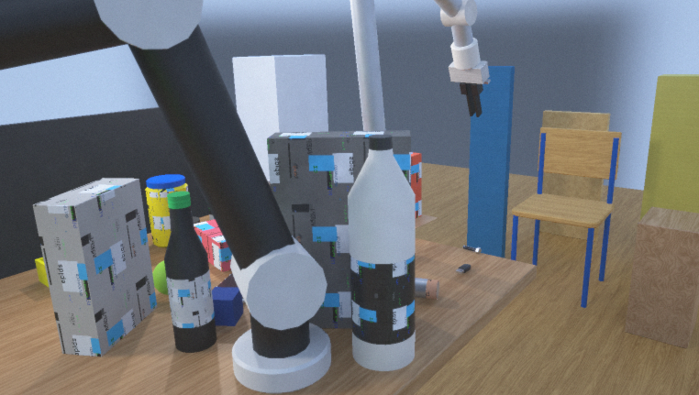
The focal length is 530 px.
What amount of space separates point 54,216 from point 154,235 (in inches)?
18.42

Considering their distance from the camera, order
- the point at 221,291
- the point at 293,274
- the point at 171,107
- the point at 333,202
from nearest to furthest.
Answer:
the point at 171,107 → the point at 293,274 → the point at 333,202 → the point at 221,291

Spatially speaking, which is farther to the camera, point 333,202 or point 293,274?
point 333,202

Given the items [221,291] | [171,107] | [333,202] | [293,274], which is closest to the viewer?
[171,107]

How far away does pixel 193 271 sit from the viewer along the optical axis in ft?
2.422

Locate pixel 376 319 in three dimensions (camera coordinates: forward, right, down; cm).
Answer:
(69.0, 3.5, 15.9)

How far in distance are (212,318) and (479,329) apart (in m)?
0.417

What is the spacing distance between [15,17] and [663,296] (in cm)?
256.5

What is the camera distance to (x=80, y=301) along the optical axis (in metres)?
0.744

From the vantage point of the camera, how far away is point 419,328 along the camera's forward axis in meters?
0.813

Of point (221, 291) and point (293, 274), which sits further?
point (221, 291)

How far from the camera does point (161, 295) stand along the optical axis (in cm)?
95.3

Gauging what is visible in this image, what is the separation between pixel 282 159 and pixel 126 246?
287 mm

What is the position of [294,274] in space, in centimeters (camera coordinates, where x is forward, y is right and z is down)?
(64.3, -6.6, 9.4)

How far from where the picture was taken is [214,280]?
100.7cm

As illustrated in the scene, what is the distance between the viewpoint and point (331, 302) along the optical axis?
0.809m

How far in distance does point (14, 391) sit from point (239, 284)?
33.4 centimetres

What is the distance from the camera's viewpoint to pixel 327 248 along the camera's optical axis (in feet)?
2.576

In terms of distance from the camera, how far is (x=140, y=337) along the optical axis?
814 millimetres

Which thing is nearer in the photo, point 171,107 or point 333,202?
point 171,107

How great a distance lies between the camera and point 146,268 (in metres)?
0.872

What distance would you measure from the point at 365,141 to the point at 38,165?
84.9 cm

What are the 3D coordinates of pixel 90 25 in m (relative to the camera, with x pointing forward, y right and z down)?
(0.517, -0.253, -0.168)
